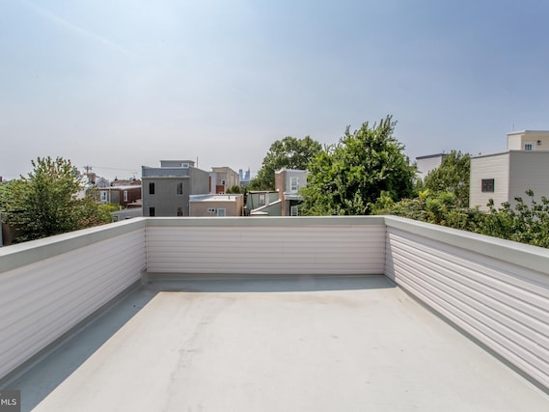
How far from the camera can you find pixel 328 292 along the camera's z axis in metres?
3.42

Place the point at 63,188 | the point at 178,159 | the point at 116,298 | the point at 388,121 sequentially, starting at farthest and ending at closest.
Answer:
the point at 178,159
the point at 63,188
the point at 388,121
the point at 116,298

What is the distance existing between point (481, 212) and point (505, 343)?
10.6ft

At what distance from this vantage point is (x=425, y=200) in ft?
16.8

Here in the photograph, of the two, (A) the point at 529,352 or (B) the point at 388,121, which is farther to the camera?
(B) the point at 388,121

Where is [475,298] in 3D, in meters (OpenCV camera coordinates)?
(1.63, 0.75, 2.32)

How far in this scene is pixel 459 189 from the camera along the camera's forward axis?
20.2m

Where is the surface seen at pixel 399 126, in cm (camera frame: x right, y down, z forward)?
(348, -220, 784)

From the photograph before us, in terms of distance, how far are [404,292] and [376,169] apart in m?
4.48

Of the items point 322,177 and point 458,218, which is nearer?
point 458,218

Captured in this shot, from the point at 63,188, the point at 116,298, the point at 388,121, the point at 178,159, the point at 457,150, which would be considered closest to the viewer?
the point at 116,298

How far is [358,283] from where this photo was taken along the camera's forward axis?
12.3 feet

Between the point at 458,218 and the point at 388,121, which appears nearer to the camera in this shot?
the point at 458,218

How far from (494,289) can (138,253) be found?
12.2ft

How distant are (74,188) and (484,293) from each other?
11731 mm

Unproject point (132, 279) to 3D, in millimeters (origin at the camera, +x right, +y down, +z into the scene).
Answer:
(-1798, 927, 3426)

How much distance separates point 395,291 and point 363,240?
2.55ft

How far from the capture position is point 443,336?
2452mm

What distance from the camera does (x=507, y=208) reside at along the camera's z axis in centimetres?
409

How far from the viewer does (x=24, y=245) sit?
2012mm

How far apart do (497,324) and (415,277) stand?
111cm

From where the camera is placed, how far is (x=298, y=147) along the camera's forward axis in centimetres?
3815

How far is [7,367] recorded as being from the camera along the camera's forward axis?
1699 millimetres
